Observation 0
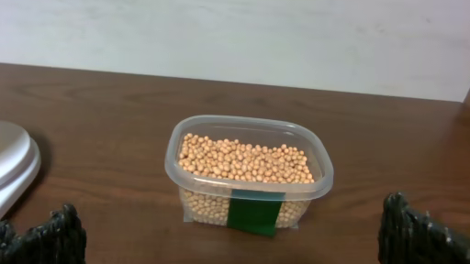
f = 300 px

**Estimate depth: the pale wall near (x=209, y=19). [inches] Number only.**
21.7

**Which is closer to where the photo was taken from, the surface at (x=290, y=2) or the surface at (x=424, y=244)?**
surface at (x=424, y=244)

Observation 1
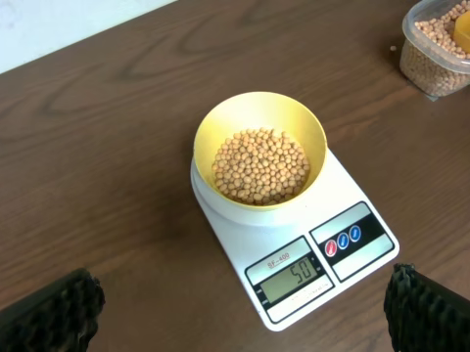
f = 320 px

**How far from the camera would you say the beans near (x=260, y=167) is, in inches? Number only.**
12.2

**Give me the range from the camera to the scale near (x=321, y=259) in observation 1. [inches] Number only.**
11.9

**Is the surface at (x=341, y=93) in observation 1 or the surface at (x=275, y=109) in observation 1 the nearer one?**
surface at (x=275, y=109) in observation 1

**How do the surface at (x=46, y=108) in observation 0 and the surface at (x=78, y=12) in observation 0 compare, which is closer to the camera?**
surface at (x=46, y=108) in observation 0

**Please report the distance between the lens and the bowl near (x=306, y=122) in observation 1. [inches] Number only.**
12.0

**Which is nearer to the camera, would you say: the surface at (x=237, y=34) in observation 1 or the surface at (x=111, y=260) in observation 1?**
surface at (x=111, y=260) in observation 1

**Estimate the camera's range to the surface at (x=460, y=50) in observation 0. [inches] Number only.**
23.9

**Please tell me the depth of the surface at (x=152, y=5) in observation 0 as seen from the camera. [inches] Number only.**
21.0

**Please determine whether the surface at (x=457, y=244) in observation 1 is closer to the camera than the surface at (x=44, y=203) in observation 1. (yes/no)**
Yes

